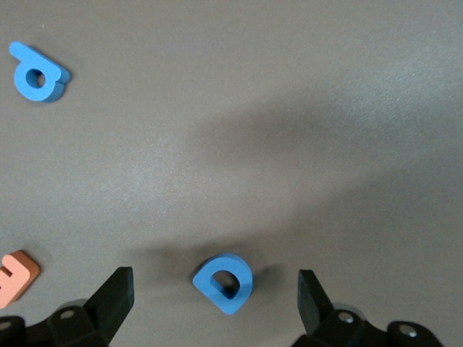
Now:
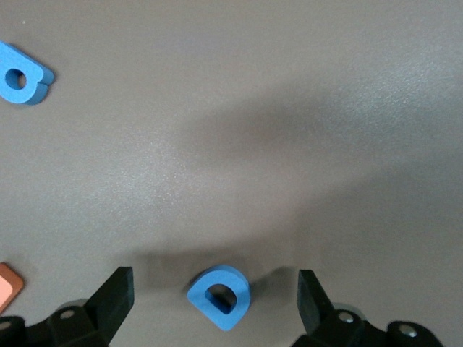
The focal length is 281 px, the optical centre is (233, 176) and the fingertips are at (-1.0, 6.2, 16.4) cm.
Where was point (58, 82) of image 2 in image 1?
[74, 81]
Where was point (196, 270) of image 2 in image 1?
[202, 257]
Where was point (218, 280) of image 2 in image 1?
[222, 267]
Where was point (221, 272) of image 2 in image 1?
[225, 259]
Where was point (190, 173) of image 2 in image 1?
[196, 167]
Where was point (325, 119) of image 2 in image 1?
[323, 116]
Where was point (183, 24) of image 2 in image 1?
[190, 26]
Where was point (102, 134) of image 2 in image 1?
[114, 130]
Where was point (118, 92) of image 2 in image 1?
[129, 90]
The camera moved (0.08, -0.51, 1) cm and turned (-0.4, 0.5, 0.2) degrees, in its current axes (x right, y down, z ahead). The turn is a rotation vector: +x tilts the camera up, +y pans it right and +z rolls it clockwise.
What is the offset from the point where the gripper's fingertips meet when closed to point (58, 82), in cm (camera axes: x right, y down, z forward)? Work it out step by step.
Same point in image 1: (74, 81)
Lens distortion: small
Corrected for the turn = (74, 81) rotated by (0.4, -0.5, -0.2) degrees = (70, 79)
Parallax in x = 70 - 58 = 12 px
Pixels from centre = 70 - 233 = -163 px
Depth = (focal length * move right - pixels from centre * move ahead) / parallax = (281 * 0.08 - (-163) * 1) / 12 = (22.48 - (-163)) / 12 = 185.48 / 12 = 15.5 cm
Right of the camera: about -9.8 cm
Down from the camera: about -5.3 cm
From the fingertips = (right, down, depth) - fingertips = (-9.8, -5.3, 15.5) - (-1.0, 6.2, 16.4) = (-8.8, -11.5, -0.9) cm
Between the fingers? no
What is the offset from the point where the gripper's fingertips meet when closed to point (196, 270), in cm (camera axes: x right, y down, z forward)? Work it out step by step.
Same point in image 1: (202, 257)
Lens distortion: small
Corrected for the turn = (202, 257) rotated by (0.4, -0.5, -0.2) degrees = (200, 255)
Parallax in y = 255 - 270 = -15 px
Pixels from centre = 255 - 176 = 79 px
Depth = (focal length * move down - pixels from centre * move ahead) / parallax = (281 * (-0.51) - 79 * 1) / (-15) = (-143.31 - 79) / (-15) = -222.31 / (-15) = 14.8 cm
Right of the camera = (x - centre x) * depth / focal length = (196 - 233) * 14.8 / 281 = -1.9 cm
Down from the camera = (y - centre y) * depth / focal length = (270 - 176) * 14.8 / 281 = 5.0 cm
From the fingertips = (right, down, depth) - fingertips = (-1.9, 5.0, 14.8) - (-1.0, 6.2, 16.4) = (-0.9, -1.2, -1.6) cm
Between the fingers? maybe
